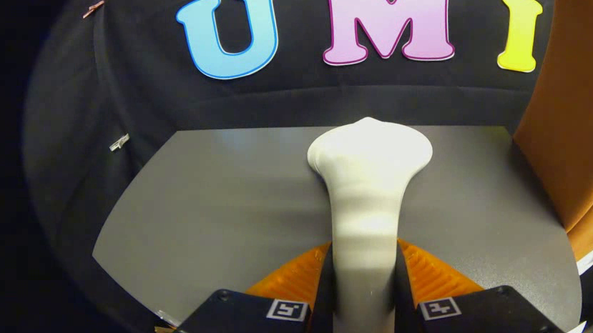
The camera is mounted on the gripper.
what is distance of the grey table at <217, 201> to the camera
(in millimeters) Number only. 266
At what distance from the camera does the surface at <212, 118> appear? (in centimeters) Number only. 79.3
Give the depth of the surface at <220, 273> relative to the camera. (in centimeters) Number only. 18.7
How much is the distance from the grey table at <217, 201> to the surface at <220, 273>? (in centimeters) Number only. 10.2
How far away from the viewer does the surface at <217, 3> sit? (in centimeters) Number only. 47.8
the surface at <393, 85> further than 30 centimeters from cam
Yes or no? yes
